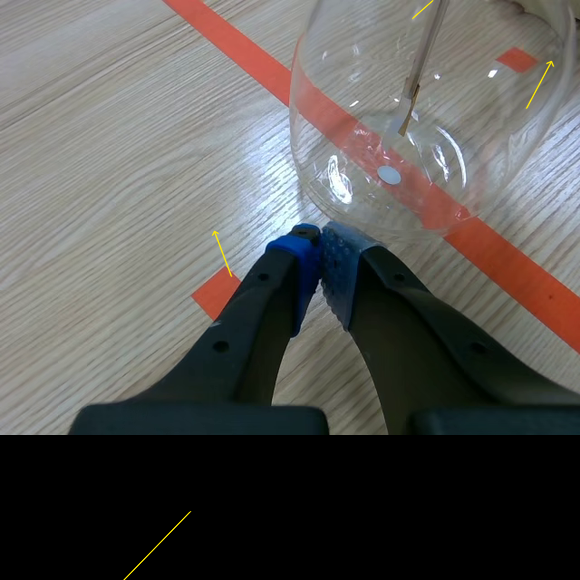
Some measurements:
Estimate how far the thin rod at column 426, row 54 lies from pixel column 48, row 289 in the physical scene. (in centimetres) 18.2 cm.
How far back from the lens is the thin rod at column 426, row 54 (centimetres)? 11.9 cm.
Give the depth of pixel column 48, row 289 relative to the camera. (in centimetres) 15.9 cm.
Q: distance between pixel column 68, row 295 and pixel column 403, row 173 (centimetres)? 16.5 cm.
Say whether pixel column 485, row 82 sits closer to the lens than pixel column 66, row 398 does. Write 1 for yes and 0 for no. 0
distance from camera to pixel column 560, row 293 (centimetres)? 14.4 cm.
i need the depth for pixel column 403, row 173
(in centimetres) 17.4 cm.
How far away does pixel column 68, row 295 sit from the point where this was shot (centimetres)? 15.7 cm.
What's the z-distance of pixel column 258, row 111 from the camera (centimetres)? 19.8 cm.
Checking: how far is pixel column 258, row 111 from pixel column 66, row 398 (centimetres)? 16.0 cm.
